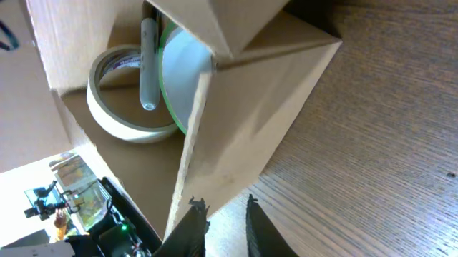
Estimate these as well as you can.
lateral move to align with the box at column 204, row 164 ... Left: 1.0 cm.
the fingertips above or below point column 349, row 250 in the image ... Above.
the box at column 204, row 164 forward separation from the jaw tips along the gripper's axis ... 1.7 cm.
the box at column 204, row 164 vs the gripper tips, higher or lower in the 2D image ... Higher.
